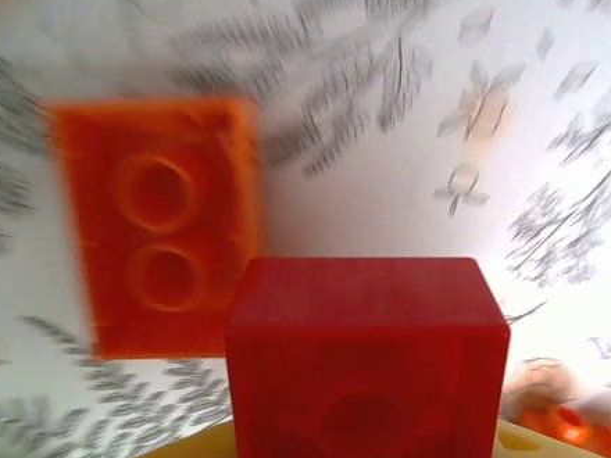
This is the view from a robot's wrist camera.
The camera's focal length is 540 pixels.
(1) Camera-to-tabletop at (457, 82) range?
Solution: 4.3 inches
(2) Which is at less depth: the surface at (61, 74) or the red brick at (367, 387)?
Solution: The red brick at (367, 387)
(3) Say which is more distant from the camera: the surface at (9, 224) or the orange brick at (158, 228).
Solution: The surface at (9, 224)
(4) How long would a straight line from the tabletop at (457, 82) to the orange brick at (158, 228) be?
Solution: 2.5 inches
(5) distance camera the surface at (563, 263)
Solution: 4.7 inches
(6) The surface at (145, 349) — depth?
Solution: 4.2 inches
